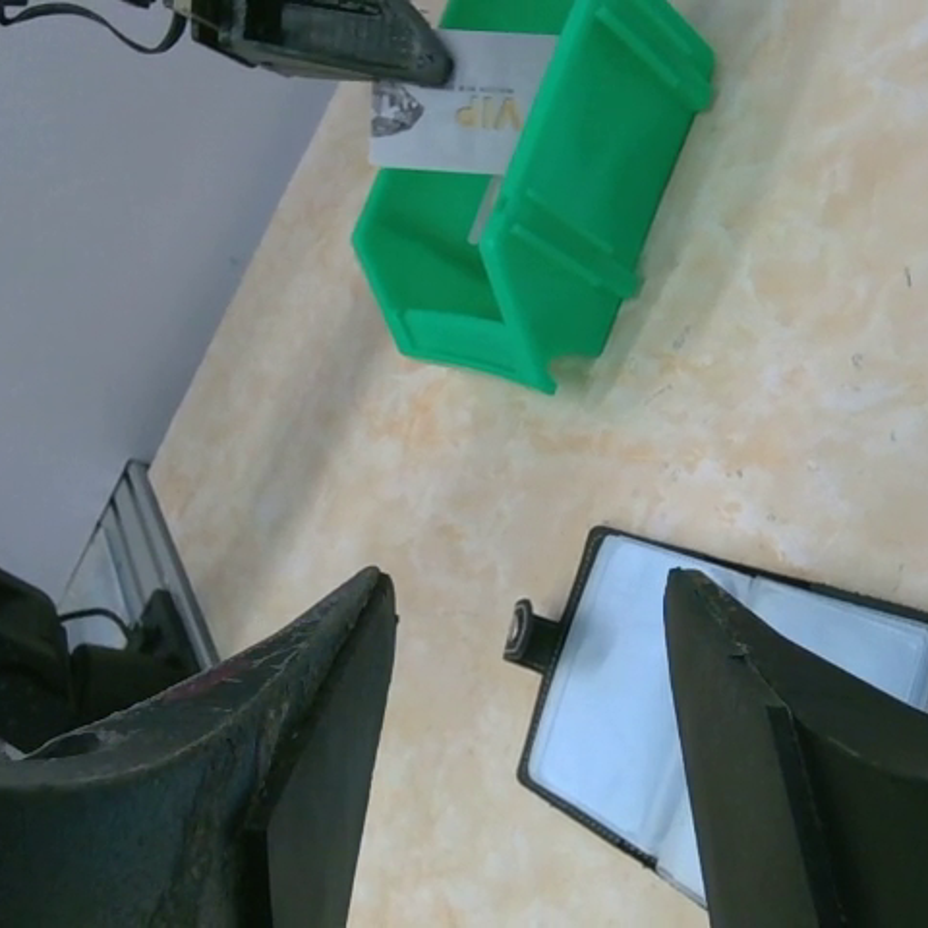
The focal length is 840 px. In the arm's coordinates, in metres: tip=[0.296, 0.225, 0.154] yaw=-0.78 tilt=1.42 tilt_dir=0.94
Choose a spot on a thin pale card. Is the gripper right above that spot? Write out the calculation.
Thin pale card: at (449, 126)
Spot straight below the gripper: (870, 709)
Gap right in the picture ≈ -0.091 m
Gap up in the picture ≈ 0.230 m
Picture right, in the arm's axes = (cos(yaw), sin(yaw)) = (cos(-0.78), sin(-0.78)) = (0.711, -0.703)
Picture up, in the arm's axes = (-sin(yaw), cos(yaw)) = (0.703, 0.711)
Move = gap right * picture right + gap up * picture up = -0.091 * (0.711, -0.703) + 0.230 * (0.703, 0.711) = (0.097, 0.228) m
Goal = tip + move = (0.296, 0.225) + (0.097, 0.228) = (0.393, 0.453) m
Length of the move = sqrt(0.097^2 + 0.228^2) = 0.248 m
Lined up (within 0.02 m)? 0.248 >= 0.02, so no
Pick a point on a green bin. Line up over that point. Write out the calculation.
Green bin: at (461, 281)
Spot straight below the gripper: (870, 709)
Gap right in the picture ≈ -0.160 m
Gap up in the picture ≈ 0.231 m
Picture right, in the arm's axes = (cos(yaw), sin(yaw)) = (cos(-0.78), sin(-0.78)) = (0.711, -0.703)
Picture up, in the arm's axes = (-sin(yaw), cos(yaw)) = (0.703, 0.711)
Move = gap right * picture right + gap up * picture up = -0.160 * (0.711, -0.703) + 0.231 * (0.703, 0.711) = (0.049, 0.277) m
Goal = tip + move = (0.296, 0.225) + (0.049, 0.277) = (0.345, 0.502) m
Length of the move = sqrt(0.049^2 + 0.277^2) = 0.281 m
Lined up before the move (within 0.02 m)? 0.281 >= 0.02, so no
